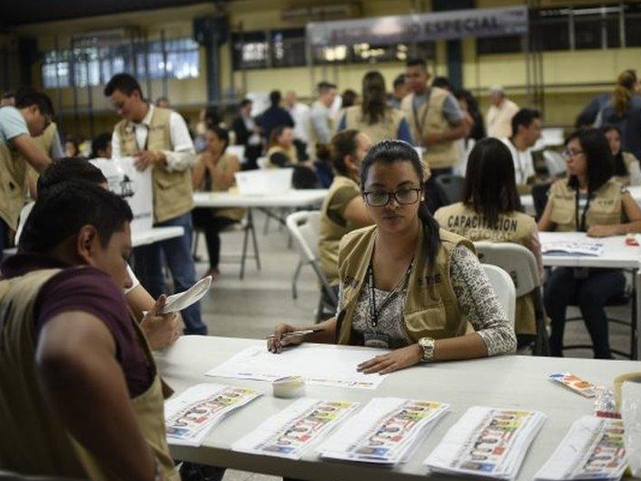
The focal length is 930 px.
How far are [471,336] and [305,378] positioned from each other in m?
0.45

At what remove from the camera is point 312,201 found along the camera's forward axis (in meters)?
7.55

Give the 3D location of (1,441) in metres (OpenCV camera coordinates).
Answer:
(-0.52, 0.33, 1.51)

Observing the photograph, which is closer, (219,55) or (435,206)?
(435,206)

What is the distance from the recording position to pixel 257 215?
12959mm

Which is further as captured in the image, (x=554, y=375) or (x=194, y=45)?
(x=194, y=45)

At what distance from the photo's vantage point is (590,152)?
471cm

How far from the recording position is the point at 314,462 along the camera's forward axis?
5.75ft

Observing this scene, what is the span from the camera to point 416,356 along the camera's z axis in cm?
234

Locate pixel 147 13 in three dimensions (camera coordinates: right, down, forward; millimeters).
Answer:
(-1320, -1733, 7082)

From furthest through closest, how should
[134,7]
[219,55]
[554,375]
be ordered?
[219,55]
[134,7]
[554,375]

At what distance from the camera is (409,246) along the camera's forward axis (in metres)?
2.66

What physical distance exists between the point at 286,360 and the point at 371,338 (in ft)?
1.00

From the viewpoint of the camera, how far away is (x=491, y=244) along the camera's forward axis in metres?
3.60

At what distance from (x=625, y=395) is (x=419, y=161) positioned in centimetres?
116

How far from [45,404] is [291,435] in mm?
579

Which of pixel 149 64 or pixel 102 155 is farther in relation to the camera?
pixel 149 64

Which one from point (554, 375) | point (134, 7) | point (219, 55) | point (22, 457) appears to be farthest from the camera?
point (219, 55)

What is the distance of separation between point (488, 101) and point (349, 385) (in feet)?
43.9

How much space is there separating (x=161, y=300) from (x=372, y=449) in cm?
93

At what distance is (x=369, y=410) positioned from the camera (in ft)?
6.57

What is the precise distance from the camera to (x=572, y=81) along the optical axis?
13.4 meters

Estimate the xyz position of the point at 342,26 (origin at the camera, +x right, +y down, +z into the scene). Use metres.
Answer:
(0.34, -3.35, 14.53)
